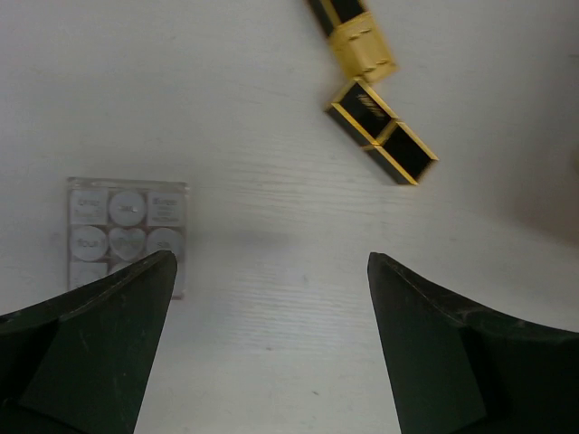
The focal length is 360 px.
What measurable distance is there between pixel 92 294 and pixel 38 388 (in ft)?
0.098

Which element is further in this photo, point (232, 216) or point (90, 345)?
point (232, 216)

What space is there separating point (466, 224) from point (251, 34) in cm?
19.6

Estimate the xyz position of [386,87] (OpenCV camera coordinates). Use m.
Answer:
(0.070, -0.089, 0.236)

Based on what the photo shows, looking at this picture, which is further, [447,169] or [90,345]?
[447,169]

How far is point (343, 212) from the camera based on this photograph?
0.238 m

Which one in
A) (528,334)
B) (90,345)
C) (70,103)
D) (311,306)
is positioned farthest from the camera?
(311,306)

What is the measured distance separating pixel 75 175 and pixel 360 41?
0.606ft

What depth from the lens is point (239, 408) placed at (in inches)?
9.26

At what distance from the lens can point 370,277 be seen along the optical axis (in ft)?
0.490

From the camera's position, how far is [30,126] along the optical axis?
0.650 ft

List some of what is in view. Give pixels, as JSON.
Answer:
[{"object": "clear plastic nine-pan palette", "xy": [127, 227]}]

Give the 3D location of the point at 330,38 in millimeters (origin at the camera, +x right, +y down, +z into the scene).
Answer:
(30, -112, 217)

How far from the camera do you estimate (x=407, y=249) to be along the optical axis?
24.9 cm

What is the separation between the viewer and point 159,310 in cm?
13.4

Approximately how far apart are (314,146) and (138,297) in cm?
15.2

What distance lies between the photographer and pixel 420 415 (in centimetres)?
9.3

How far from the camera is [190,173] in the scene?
217mm
